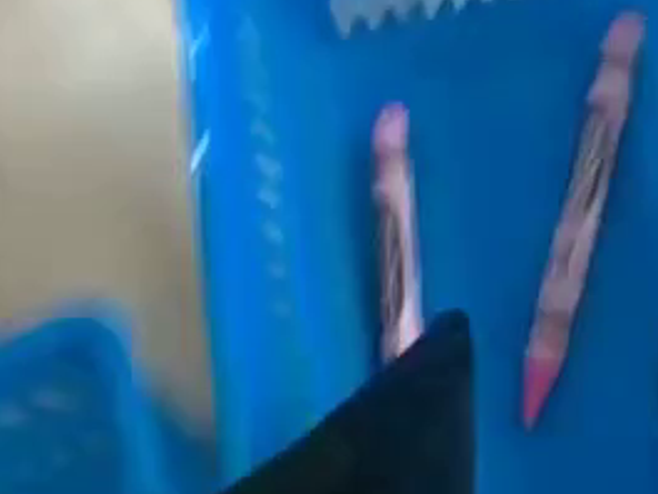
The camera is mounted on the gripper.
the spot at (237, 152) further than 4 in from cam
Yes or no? yes
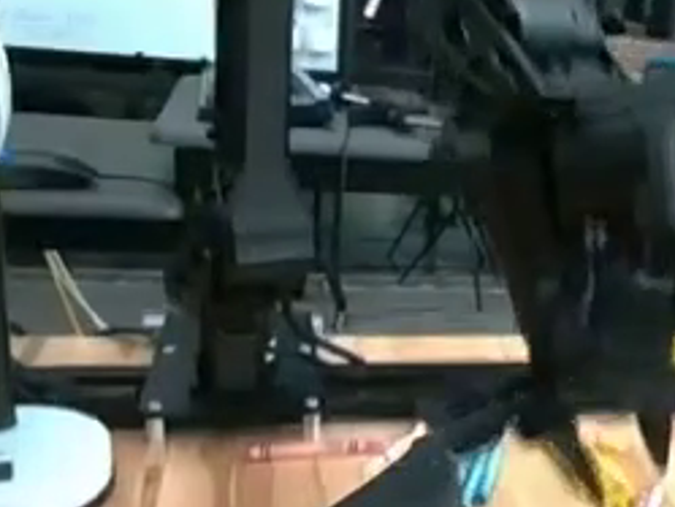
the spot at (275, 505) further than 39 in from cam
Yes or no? no
